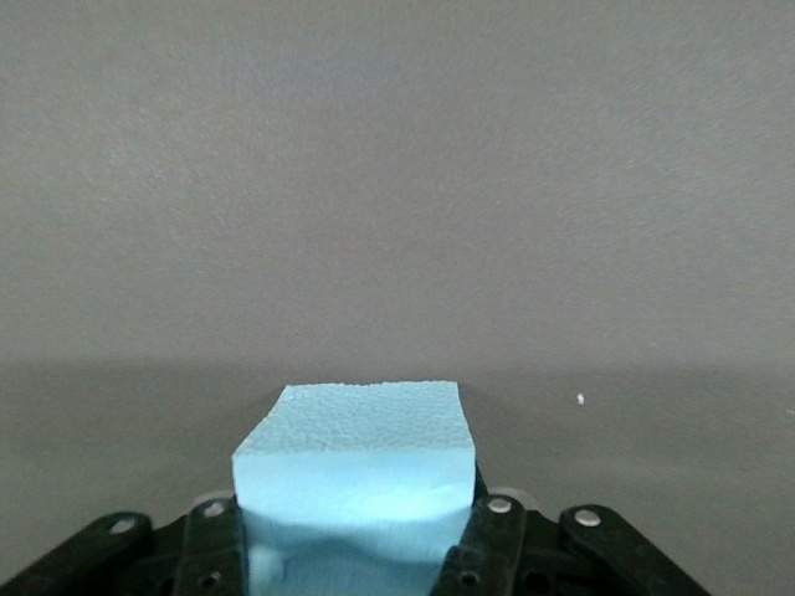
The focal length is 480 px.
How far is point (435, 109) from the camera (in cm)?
16.4
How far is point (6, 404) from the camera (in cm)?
17.3
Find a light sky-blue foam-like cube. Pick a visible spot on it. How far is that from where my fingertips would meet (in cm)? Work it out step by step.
Where the fingertips would meet: pixel (371, 485), depth ≈ 16.4 cm
Light sky-blue foam-like cube: pixel (354, 474), depth ≈ 10.9 cm
Ahead = object depth − fingertip depth = 10.9 − 16.4 = -5.5 cm
Right of the fingertips ≈ 0.0 cm
Down from the fingertips ≈ -2.3 cm
Total distance = √(ahead² + right² + down²) = √((-5.5)² + 0.0² + (-2.3)²) = 6.0 cm
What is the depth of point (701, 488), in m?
0.170
